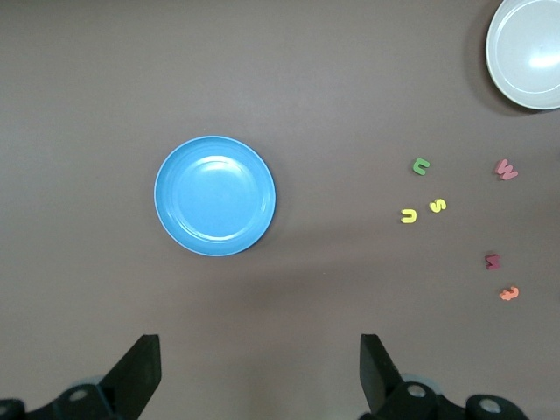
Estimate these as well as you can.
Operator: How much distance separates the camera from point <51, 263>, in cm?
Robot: 59.5 centimetres
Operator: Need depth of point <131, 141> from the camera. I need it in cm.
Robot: 56.2 centimetres
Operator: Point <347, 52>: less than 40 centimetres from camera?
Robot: no
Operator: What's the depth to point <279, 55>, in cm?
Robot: 54.0 centimetres
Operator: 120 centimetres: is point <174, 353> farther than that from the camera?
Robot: no
